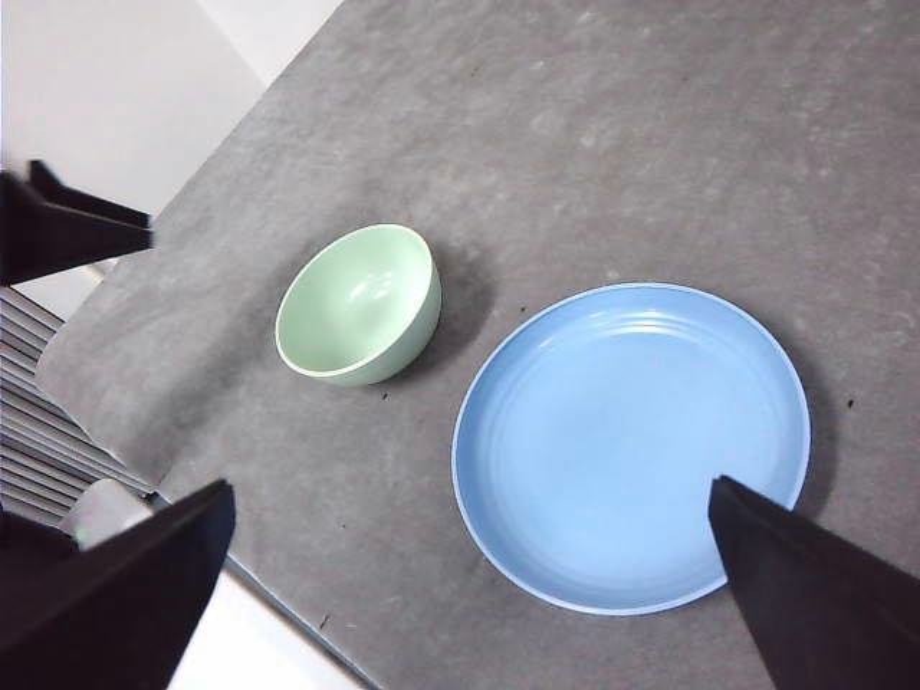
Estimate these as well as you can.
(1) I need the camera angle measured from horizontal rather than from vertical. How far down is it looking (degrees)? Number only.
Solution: 48
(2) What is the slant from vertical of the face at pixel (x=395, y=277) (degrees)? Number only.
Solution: 43
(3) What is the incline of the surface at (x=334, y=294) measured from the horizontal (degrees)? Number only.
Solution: 54
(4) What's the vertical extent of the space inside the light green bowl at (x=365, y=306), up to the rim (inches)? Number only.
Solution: 2
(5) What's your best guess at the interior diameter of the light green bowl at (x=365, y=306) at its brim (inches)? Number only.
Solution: 5
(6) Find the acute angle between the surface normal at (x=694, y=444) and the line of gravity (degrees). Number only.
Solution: 4
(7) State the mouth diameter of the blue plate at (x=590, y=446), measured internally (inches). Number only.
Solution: 7
